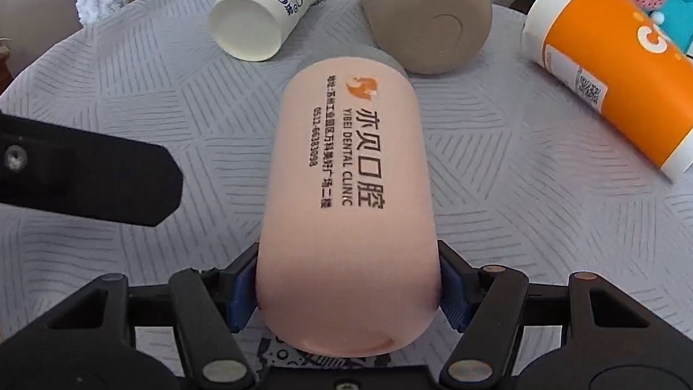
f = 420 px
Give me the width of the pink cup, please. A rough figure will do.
0.05 metres
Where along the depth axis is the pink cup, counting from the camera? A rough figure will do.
0.11 metres
